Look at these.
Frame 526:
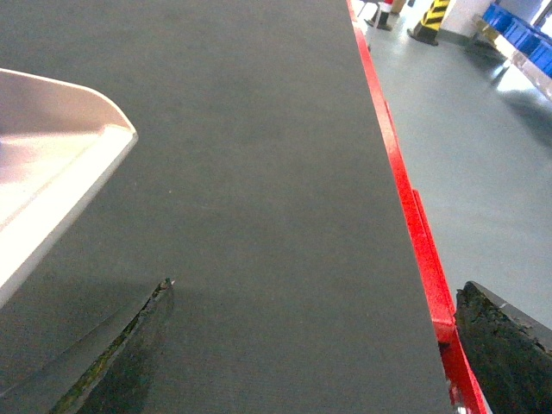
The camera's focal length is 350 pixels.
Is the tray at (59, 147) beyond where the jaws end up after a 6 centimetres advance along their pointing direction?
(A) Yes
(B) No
A

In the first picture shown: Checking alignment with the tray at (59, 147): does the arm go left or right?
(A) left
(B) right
A

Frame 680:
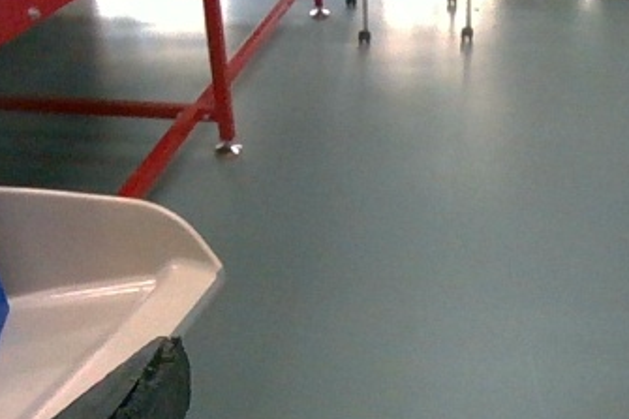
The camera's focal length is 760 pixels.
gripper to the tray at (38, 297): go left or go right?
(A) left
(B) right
A

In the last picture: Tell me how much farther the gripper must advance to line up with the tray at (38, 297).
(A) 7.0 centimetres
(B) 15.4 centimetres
B

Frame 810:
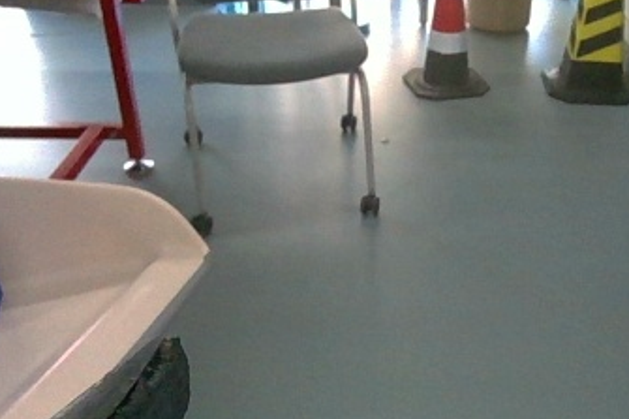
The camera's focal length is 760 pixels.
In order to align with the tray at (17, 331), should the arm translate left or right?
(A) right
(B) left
B

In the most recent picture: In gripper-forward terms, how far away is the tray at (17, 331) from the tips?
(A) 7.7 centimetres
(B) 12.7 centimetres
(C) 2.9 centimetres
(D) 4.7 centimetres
B

